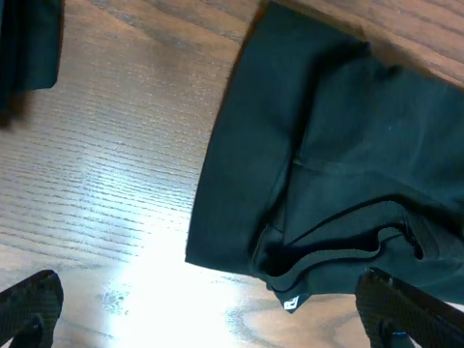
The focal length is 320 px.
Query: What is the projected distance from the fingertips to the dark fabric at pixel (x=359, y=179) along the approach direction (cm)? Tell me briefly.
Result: 15.8 centimetres in the pointing direction.
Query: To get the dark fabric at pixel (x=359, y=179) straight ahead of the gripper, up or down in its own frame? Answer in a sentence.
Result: The gripper should go down.
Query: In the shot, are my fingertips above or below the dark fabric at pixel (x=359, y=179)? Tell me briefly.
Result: The fingertips appear below the dark fabric at pixel (x=359, y=179) in the shot.
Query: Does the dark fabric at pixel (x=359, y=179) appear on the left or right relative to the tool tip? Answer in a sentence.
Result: It's right for the dark fabric at pixel (x=359, y=179).
